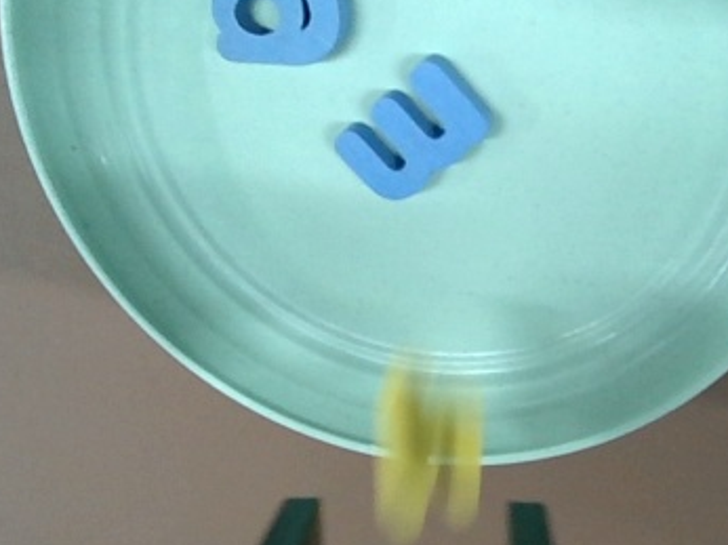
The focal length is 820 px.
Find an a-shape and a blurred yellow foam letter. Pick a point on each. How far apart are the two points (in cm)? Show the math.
A-shape: pixel (285, 11), depth ≈ 19.6 cm
Blurred yellow foam letter: pixel (430, 457), depth ≈ 23.1 cm
Difference across the image ≈ 12.0 cm
Depth difference = 23.1 − 19.6 = 3.5 cm
Straight-line distance = √(difference across the image² + depth difference²) = √(12.0² + 3.5²) = 12.5 cm
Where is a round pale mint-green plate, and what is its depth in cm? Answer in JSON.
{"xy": [623, 171], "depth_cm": 20.4}
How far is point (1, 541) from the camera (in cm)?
33.5
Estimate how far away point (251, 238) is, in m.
0.23
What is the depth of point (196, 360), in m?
0.23
